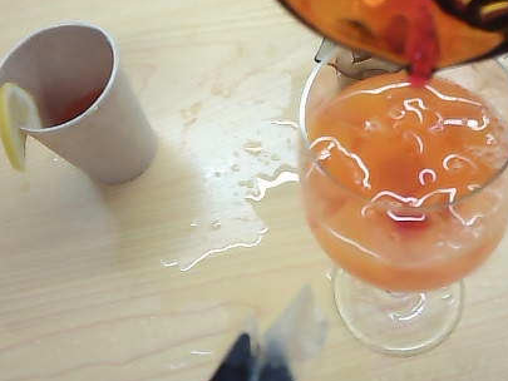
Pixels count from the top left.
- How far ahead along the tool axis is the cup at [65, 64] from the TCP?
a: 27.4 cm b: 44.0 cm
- a
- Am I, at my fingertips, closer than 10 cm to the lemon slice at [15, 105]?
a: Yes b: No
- b
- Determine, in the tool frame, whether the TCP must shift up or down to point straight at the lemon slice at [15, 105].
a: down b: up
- a
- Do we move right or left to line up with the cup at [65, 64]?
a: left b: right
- a
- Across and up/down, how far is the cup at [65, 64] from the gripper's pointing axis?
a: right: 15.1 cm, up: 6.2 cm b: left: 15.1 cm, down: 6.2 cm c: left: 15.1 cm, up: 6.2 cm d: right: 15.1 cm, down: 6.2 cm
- b
